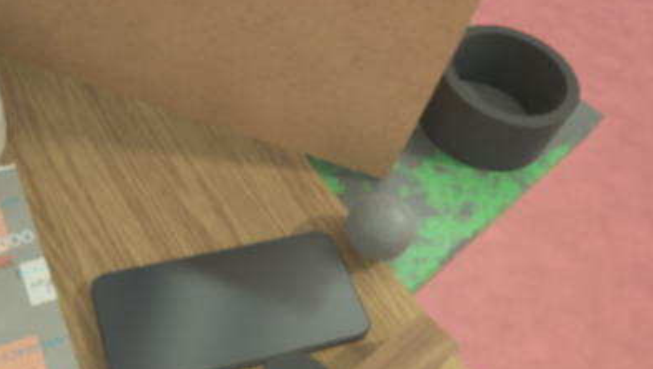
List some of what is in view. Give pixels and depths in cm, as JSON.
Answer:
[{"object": "ball", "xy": [380, 225], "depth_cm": 42.4}]

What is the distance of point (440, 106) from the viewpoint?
19.94 inches

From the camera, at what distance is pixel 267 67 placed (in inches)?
17.17

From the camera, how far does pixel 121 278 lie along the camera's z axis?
1.291 feet

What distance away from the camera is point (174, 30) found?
42.8 centimetres

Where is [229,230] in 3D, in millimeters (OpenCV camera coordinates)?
(-59, 28, 439)

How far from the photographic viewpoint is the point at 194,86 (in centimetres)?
46.1

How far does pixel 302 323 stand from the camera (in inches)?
16.01

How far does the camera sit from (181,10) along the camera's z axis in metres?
0.415

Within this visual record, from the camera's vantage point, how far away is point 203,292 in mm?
402
